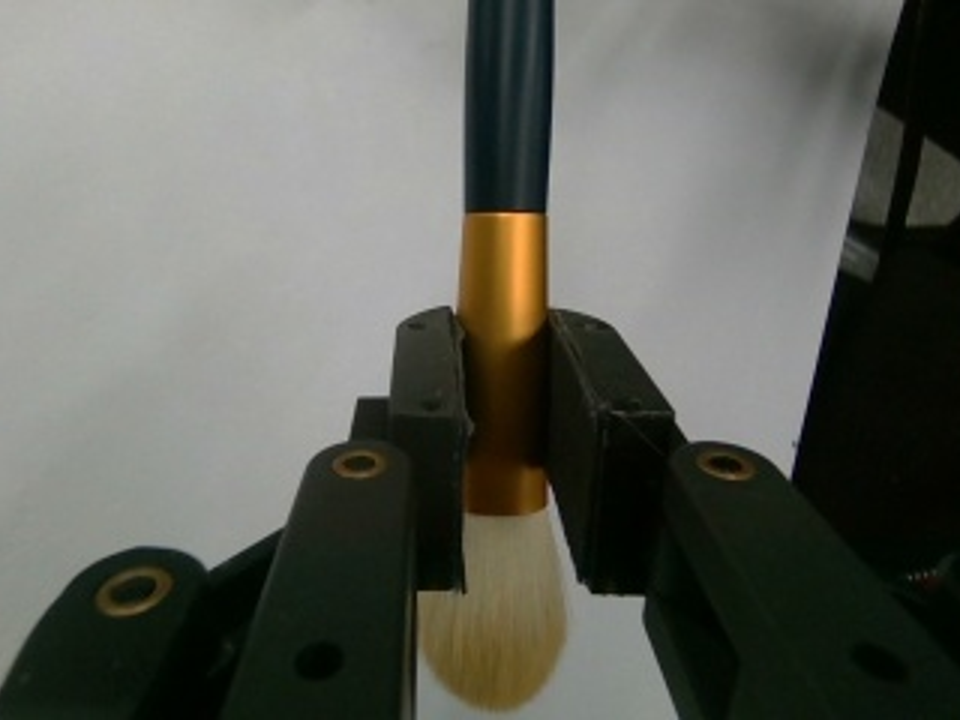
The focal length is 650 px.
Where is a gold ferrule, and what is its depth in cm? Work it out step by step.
Location: (502, 304)
Endpoints: (502, 214), (502, 514)
Apparent span = 514 - 214 = 300 px
Physical span ≈ 4.1 cm
Distance from the camera = focal length · physical span / apparent span = 650 · 4.1 / 300 = 8.9 cm
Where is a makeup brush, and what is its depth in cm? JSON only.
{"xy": [493, 628], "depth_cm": 9.2}
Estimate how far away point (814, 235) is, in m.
0.283
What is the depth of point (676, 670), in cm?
6.9
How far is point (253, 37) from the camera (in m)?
0.253
